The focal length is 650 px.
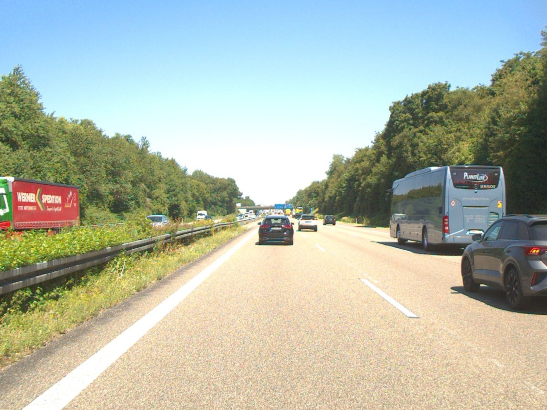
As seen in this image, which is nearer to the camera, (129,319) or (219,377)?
(219,377)

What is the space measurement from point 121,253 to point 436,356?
33.3 feet

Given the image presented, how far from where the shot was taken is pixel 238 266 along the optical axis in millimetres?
19169

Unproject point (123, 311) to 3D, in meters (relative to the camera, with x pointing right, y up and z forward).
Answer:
(-2.36, -1.60, 10.27)

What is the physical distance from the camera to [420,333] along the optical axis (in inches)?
328

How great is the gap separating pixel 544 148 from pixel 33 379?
134 feet

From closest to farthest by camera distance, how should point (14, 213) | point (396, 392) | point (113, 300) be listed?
point (396, 392) → point (113, 300) → point (14, 213)

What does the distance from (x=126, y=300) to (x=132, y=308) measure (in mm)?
1244

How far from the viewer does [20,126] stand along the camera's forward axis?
7534 cm

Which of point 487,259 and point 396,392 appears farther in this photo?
point 487,259

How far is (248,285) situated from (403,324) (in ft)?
17.9

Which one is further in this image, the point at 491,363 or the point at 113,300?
the point at 113,300

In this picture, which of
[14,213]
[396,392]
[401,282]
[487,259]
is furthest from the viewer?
[14,213]

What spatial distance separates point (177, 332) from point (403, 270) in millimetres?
10612

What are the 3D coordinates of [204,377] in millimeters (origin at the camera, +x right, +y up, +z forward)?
(-647, -1544, 6091)

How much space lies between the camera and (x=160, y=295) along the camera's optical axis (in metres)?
12.3

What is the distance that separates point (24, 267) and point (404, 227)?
86.6ft

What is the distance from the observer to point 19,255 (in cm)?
901

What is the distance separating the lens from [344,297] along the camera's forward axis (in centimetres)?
1194

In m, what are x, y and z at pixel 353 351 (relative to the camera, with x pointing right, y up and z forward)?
(0.90, -1.57, 7.19)

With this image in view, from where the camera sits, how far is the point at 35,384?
586cm

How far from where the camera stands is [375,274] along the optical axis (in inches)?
655

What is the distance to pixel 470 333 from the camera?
836 centimetres
